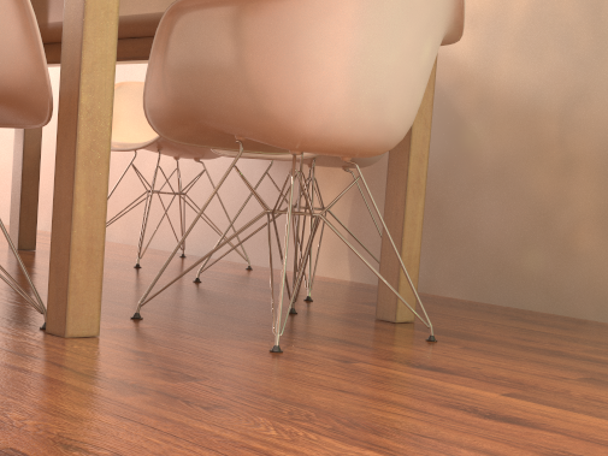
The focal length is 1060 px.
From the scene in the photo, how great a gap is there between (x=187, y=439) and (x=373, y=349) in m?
0.95

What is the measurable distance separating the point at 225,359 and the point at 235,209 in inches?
98.9

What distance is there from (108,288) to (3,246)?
1438 mm

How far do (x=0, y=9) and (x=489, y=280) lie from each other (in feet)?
6.35

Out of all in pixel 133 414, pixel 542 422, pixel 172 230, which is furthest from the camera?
pixel 172 230

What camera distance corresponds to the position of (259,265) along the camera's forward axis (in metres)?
4.36

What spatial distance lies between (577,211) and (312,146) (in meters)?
1.29

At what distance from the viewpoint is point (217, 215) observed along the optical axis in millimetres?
4575

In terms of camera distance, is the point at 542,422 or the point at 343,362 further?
the point at 343,362

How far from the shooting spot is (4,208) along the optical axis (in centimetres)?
594

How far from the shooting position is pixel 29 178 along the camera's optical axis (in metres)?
4.23

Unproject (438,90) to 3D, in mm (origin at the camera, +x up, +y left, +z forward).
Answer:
(475, -469, 3684)

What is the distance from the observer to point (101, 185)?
214 cm

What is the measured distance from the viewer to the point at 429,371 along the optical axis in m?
2.02

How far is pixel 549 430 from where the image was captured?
5.09 feet

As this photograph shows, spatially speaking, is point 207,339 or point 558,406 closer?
point 558,406

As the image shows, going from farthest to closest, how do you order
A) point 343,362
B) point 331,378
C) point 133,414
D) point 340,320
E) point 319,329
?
point 340,320, point 319,329, point 343,362, point 331,378, point 133,414

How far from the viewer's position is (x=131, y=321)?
2.42m

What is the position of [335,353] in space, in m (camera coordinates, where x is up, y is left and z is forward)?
(-0.26, -0.06, 2.17)

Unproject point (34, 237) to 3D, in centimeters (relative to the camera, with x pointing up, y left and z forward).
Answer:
(-4, 105, 426)

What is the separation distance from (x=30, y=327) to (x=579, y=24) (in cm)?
195

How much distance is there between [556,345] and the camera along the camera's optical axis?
8.31ft

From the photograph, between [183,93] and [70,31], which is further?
[183,93]
